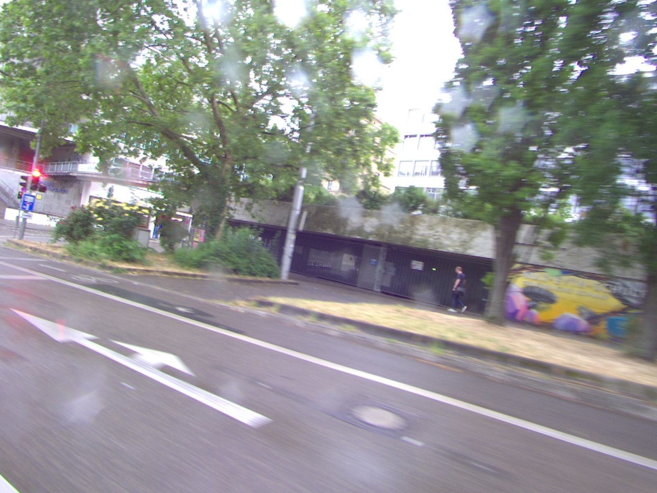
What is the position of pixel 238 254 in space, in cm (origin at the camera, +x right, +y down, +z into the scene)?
(-364, 32, 1632)

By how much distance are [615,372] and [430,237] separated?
12.6 m

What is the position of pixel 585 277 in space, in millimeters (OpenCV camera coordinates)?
(9442, 1102, 15155)

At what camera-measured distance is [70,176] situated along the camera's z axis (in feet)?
124

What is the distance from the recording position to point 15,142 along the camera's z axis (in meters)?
43.4

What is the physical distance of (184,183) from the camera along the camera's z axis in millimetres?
23252

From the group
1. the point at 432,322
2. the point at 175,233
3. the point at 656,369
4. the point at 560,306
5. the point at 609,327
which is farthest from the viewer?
the point at 175,233

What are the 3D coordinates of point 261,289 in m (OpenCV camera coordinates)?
(-2.36, 1.46, 14.26)

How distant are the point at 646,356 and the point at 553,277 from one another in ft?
25.2

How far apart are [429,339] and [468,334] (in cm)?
151

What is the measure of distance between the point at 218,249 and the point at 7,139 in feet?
148

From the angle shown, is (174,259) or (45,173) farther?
(45,173)

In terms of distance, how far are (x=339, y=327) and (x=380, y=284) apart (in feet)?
45.6

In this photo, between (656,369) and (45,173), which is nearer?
(656,369)

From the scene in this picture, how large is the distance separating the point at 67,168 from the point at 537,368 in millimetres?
41876

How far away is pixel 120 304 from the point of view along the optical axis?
7.59 meters

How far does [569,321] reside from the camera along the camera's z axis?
15.3 meters

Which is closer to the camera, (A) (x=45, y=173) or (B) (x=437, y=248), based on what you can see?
(B) (x=437, y=248)

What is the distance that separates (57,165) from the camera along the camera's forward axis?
149 ft

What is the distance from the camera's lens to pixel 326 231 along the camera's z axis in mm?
22849

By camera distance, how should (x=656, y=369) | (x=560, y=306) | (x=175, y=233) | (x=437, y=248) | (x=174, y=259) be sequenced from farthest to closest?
(x=175, y=233) → (x=437, y=248) → (x=174, y=259) → (x=560, y=306) → (x=656, y=369)

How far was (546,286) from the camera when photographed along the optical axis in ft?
52.1

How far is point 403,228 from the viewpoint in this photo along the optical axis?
20.1 m
